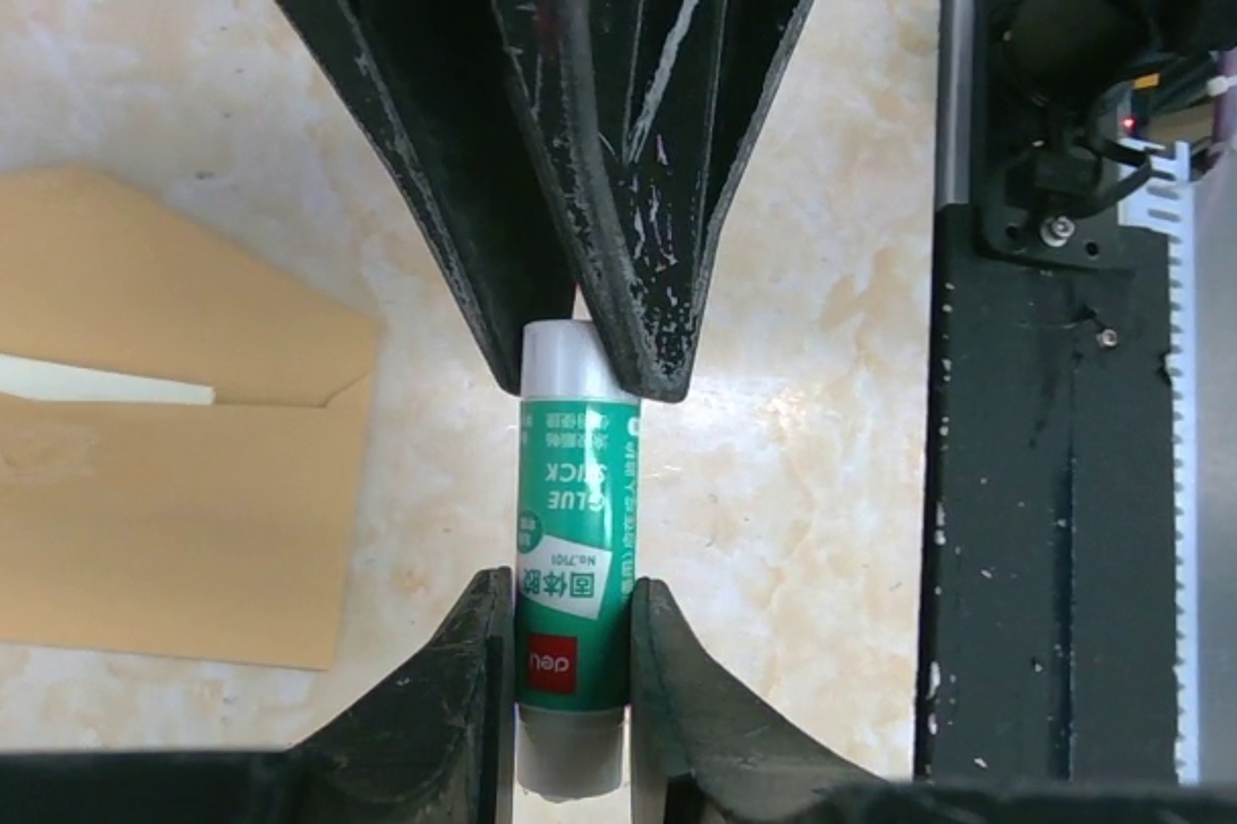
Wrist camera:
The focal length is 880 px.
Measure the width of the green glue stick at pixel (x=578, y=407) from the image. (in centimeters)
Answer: 1.8
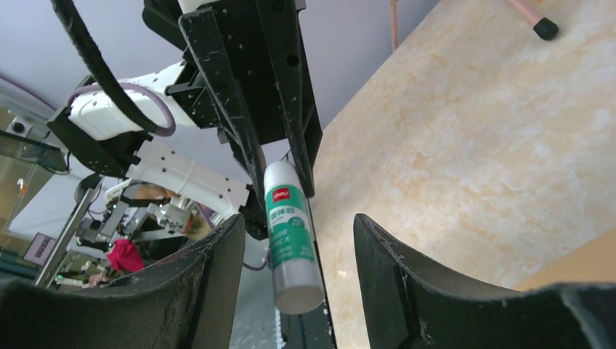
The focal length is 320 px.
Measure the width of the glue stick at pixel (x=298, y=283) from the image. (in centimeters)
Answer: 1.9
